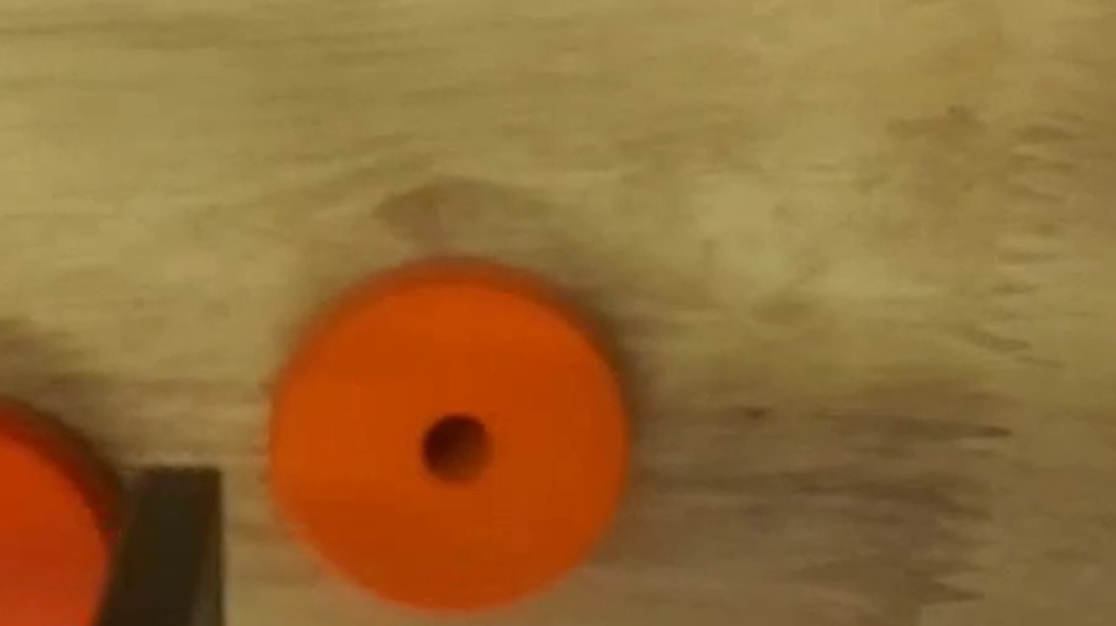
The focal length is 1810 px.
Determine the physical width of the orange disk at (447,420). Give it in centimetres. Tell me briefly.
The physical width of the orange disk at (447,420) comes out to 3.6 centimeters.
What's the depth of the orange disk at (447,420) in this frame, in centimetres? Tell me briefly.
The depth of the orange disk at (447,420) is 18.5 centimeters.
